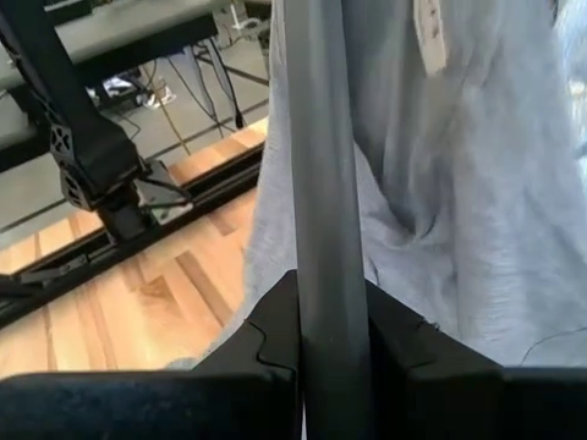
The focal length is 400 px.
Prompt: Hey, which is nearer the camera, point x=102, y=345 or point x=259, y=341?
Response: The closer one is point x=259, y=341.

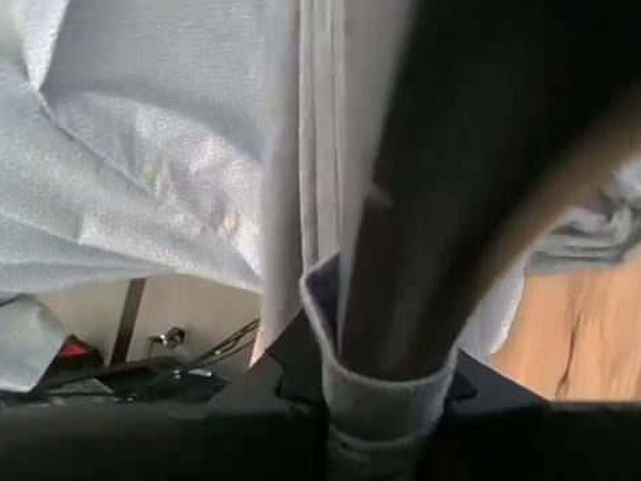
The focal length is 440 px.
Prompt: Hey, which is nearer the camera, point x=598, y=320 or point x=442, y=364?
Response: The closer one is point x=442, y=364.

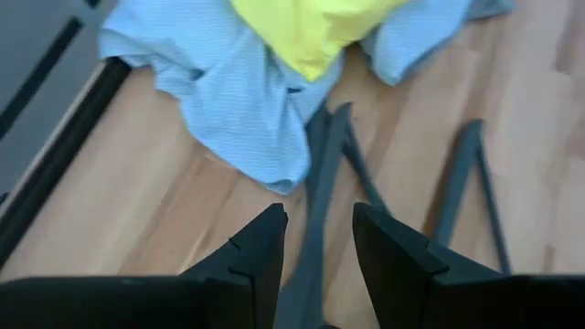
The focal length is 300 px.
Prompt: Hey, which is nearer the camera, point x=400, y=102 or point x=364, y=209?
Response: The closer one is point x=364, y=209.

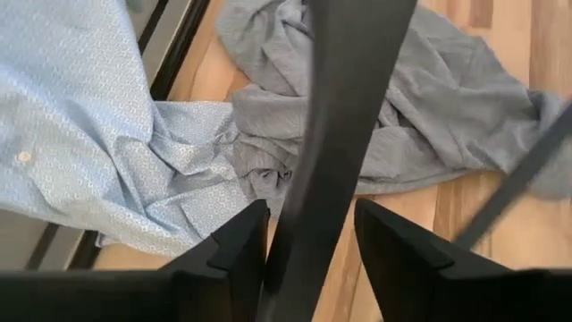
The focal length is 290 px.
Prompt: Hey, which is nearer the camera, point x=131, y=238 or point x=88, y=248?
Response: The closer one is point x=131, y=238.

